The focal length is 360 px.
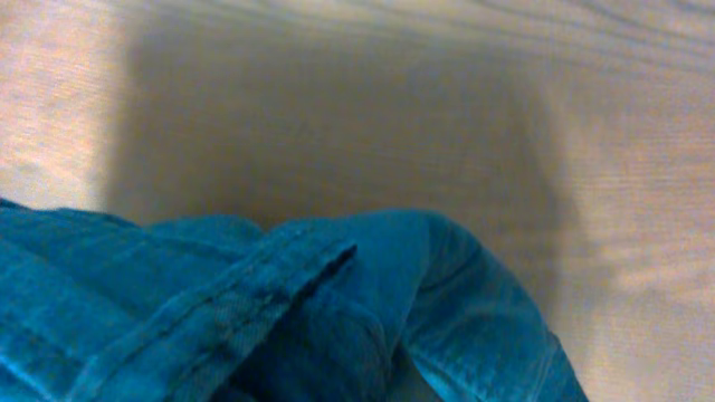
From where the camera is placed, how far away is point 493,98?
0.348 m

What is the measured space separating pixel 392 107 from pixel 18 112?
17.17 inches

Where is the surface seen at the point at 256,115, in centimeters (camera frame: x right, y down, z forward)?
(-10.3, -8.8, 38.0)

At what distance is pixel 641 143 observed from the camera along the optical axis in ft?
1.073

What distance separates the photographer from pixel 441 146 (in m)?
0.352

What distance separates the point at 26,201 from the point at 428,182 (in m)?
0.455

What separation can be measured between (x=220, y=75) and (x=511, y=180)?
1.041 ft

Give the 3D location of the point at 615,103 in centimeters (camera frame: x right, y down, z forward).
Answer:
(24.1, -8.9, 33.2)

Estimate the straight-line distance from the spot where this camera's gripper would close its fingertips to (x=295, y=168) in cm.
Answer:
29.1

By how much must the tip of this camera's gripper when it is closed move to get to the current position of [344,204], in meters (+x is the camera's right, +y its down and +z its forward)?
(-0.009, -0.029, 0.268)

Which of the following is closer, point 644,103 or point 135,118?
point 644,103

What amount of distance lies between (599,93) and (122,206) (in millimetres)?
499

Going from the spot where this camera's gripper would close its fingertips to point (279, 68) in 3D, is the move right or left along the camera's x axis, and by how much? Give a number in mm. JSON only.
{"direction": "left", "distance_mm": 78}

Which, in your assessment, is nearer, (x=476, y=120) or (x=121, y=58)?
(x=476, y=120)

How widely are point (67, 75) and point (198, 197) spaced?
219mm

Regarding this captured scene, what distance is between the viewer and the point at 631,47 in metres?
0.332

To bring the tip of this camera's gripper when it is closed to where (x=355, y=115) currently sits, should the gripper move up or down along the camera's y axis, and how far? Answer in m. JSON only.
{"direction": "up", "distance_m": 0.119}

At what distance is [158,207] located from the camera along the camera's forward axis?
15.39 inches

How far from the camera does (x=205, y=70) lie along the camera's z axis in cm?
39.1

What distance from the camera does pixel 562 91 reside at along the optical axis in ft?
1.113

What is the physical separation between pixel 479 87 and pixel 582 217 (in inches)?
6.06

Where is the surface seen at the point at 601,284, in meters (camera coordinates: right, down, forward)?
(0.225, 0.077, 0.326)

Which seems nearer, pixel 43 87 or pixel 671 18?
pixel 671 18

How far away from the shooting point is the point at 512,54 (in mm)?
347

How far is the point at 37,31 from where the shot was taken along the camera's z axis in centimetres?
42.3
